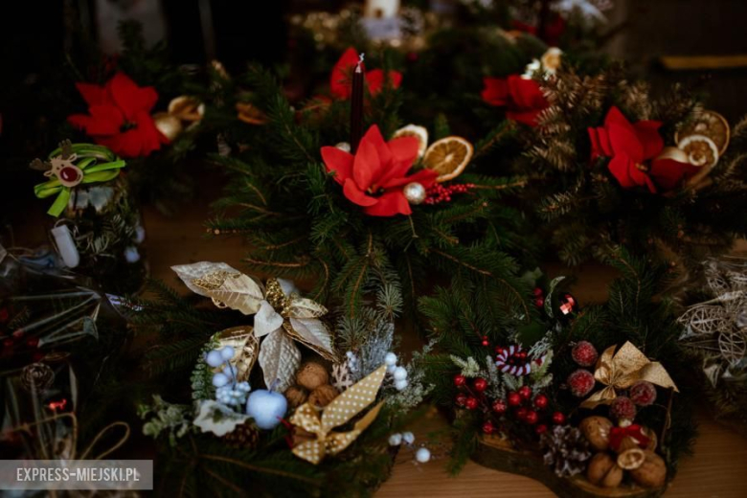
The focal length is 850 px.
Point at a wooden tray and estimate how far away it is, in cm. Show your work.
Location: (545, 474)
Endpoints: (476, 451), (660, 495)
Span in pixels = √((660 - 476)² + (495 - 451)²) = 189 px
Actual span ≈ 22.4 cm
Depth = focal length · actual span / span in pixels = 850 · 22.4 / 189 = 100.7 cm
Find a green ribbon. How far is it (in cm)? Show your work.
Location: (86, 168)
Endpoints: (40, 198), (113, 152)
Span in pixels = √((113 - 40)² + (198 - 152)²) = 86 px
Actual span ≈ 11.4 cm
Depth = focal length · actual span / span in pixels = 850 · 11.4 / 86 = 112.7 cm
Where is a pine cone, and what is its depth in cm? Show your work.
Location: (565, 450)
Endpoints: (553, 427), (579, 472)
Span in pixels = √((579 - 553)² + (472 - 427)²) = 52 px
Actual span ≈ 6.0 cm
Depth = focal length · actual span / span in pixels = 850 · 6.0 / 52 = 98.1 cm
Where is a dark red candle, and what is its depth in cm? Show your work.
Location: (356, 106)
Endpoints: (353, 153), (361, 54)
Span in pixels = √((361 - 353)² + (153 - 54)²) = 99 px
Actual span ≈ 13.1 cm
Depth = focal length · actual span / span in pixels = 850 · 13.1 / 99 = 112.5 cm
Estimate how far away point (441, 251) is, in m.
1.171
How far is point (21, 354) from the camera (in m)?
0.996
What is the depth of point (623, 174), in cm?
120.9
